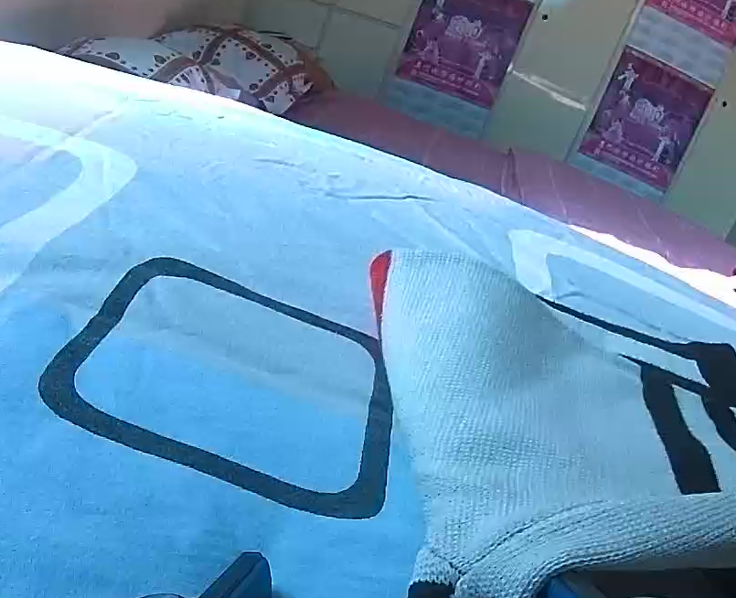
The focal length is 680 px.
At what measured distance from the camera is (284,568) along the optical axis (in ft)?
0.493

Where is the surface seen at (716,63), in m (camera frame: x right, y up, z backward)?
(1.302, 0.954, -2.307)

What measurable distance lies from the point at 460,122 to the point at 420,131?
68.7 cm

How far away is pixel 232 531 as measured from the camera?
0.157 meters

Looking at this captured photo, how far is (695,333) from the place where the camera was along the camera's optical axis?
377 mm

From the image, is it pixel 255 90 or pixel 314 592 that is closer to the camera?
pixel 314 592

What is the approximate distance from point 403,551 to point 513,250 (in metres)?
0.249

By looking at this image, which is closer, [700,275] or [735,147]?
[700,275]

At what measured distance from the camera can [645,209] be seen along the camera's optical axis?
1.906 meters

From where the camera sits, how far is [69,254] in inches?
9.33

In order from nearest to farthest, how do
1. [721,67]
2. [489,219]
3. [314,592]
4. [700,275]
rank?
[314,592], [489,219], [700,275], [721,67]

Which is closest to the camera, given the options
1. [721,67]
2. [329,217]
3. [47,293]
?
[47,293]

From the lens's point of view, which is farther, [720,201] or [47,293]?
[720,201]

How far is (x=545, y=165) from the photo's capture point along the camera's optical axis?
1.888 meters

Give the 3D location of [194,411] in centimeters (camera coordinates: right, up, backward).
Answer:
(-4.9, -3.0, -18.9)

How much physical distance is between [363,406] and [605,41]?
2.511 meters

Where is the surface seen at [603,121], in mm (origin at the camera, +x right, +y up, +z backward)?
(882, 703, -2481)

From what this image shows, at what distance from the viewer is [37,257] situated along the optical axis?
0.228m

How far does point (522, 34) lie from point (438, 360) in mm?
2437

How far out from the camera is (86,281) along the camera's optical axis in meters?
0.226

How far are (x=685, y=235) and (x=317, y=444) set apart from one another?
192.6cm

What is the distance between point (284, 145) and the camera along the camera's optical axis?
0.421 meters

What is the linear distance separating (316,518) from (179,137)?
0.903ft
